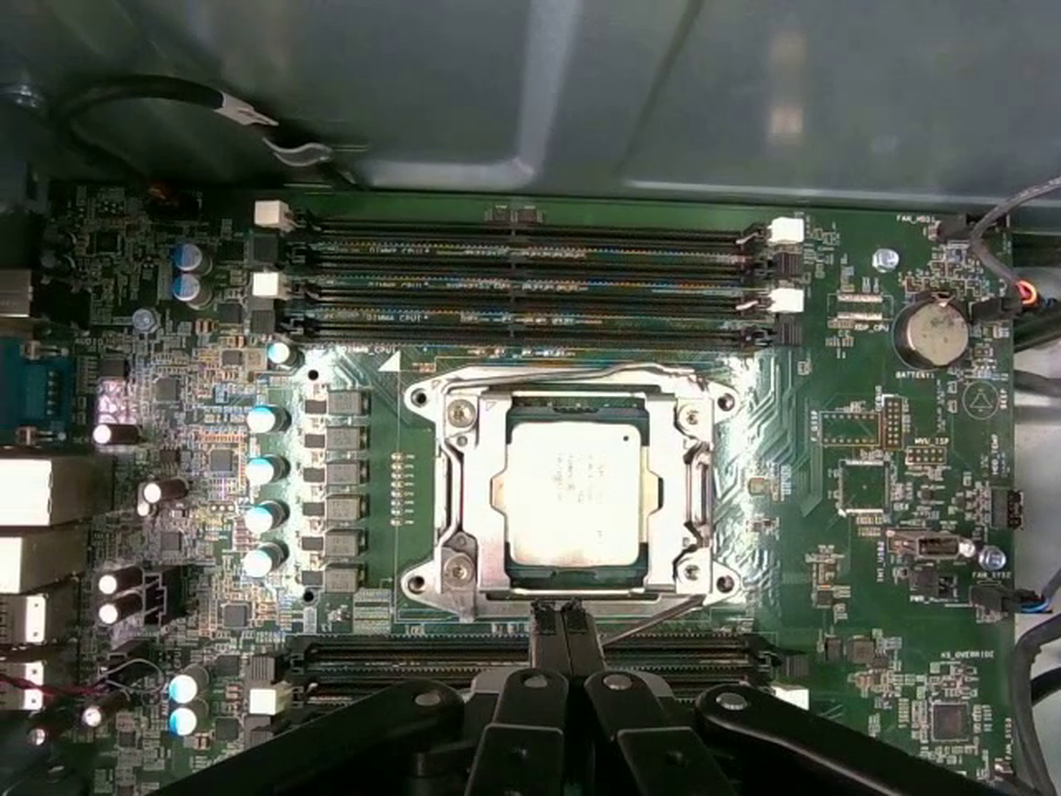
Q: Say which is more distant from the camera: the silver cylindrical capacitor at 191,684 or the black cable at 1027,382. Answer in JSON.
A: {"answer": "black cable"}
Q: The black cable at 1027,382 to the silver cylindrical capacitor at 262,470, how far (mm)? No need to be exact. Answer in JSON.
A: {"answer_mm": 256}
